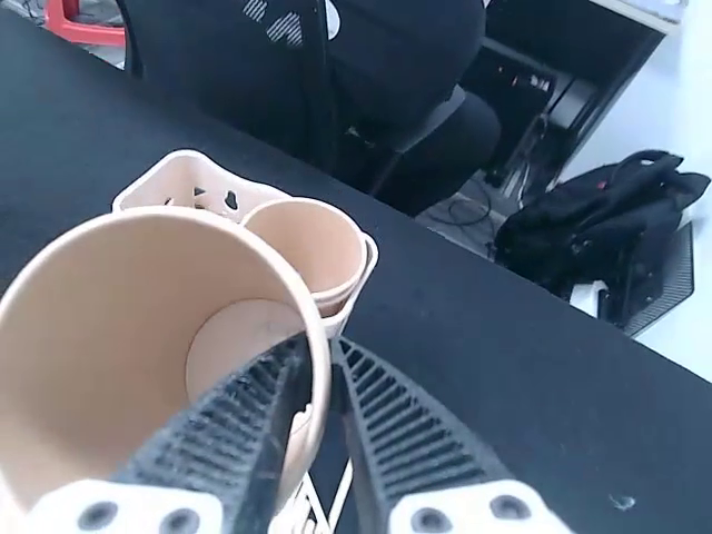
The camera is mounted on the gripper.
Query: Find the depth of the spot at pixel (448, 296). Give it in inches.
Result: 19.0 inches
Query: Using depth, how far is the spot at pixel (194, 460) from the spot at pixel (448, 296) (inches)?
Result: 16.3 inches
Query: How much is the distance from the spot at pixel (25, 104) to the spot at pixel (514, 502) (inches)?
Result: 22.9 inches
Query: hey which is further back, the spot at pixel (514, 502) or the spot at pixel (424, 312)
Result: the spot at pixel (424, 312)
